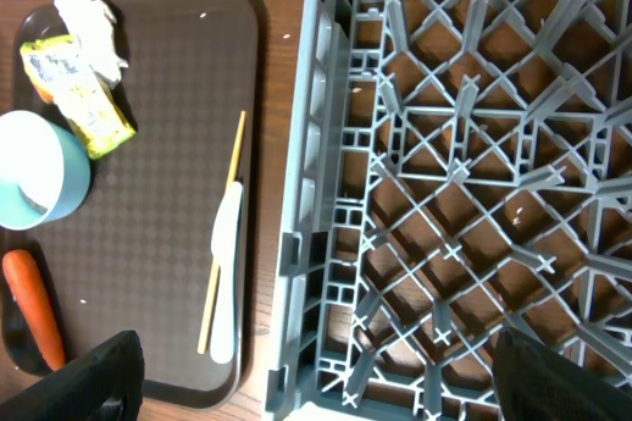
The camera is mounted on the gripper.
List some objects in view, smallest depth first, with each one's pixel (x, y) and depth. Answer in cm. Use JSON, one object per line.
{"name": "white plastic spoon", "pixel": [223, 238], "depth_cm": 37.4}
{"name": "wooden chopstick", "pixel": [205, 330], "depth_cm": 38.9}
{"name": "yellow snack wrapper", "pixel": [55, 66], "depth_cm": 39.6}
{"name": "crumpled white tissue", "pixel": [92, 22], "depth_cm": 39.9}
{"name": "dark gray tray", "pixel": [134, 255], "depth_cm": 41.4}

